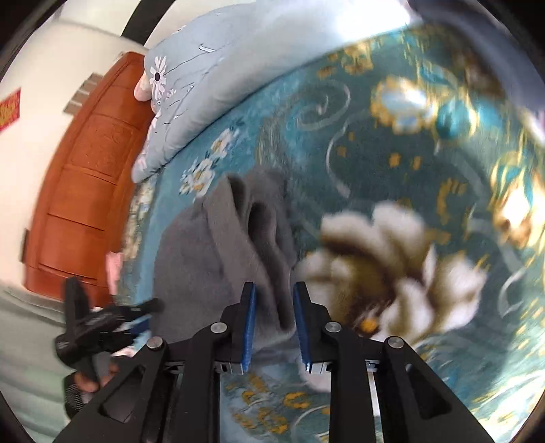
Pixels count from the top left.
Can you tell if the surface at x=156, y=179 is closer to the camera than the surface at x=375, y=163?
A. No
B. Yes

A.

What depth does the camera see the surface at x=280, y=91 at?
A. 28.4 centimetres
B. 13.1 centimetres
C. 61.3 centimetres
D. 6.1 centimetres

A.

Range to the surface at x=254, y=381?
A. 18.7 centimetres
B. 34.3 centimetres

A.

